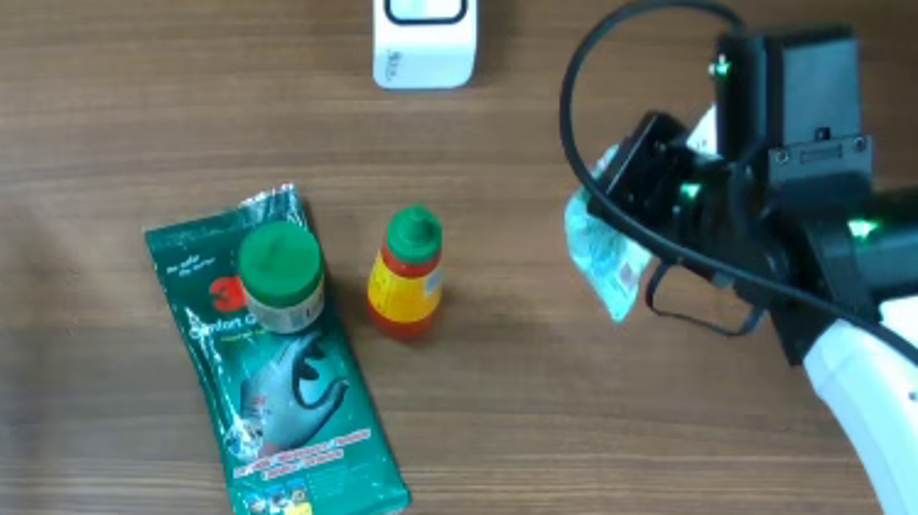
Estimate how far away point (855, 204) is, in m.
0.486
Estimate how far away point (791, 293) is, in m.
0.488
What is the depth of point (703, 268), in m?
0.663
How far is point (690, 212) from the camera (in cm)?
60.0
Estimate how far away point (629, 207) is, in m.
0.641
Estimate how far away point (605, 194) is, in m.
0.637
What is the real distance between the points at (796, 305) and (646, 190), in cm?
16.5
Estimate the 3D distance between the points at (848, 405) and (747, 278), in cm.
7.3
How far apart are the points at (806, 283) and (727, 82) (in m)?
0.118
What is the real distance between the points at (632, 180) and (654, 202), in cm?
1.8
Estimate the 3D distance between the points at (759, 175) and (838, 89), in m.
0.067
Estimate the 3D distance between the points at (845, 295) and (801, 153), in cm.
8.9
